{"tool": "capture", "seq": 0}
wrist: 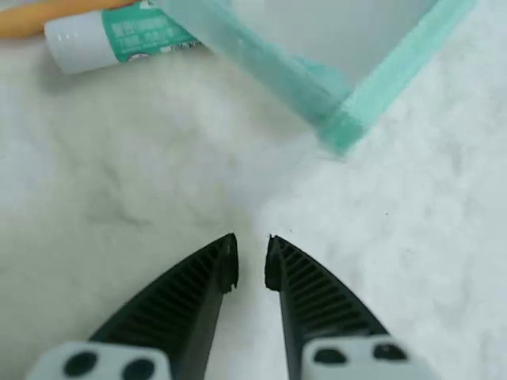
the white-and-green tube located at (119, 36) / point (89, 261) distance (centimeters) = 9
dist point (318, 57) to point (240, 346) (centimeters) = 12
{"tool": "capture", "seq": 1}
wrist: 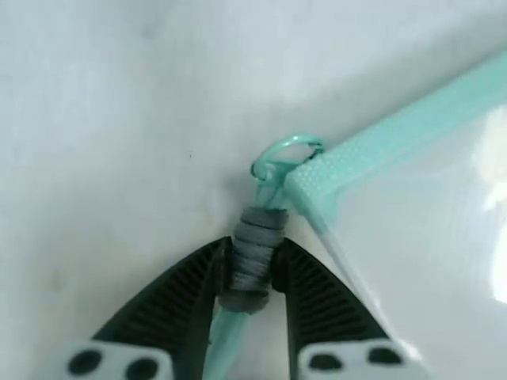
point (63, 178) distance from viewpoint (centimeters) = 14
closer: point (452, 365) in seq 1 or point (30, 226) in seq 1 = point (452, 365) in seq 1
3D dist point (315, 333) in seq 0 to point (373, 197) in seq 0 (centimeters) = 8
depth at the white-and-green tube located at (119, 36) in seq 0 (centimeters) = 14
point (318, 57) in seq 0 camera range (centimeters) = 15
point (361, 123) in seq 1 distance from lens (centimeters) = 12
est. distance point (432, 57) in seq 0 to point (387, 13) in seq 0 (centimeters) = 3
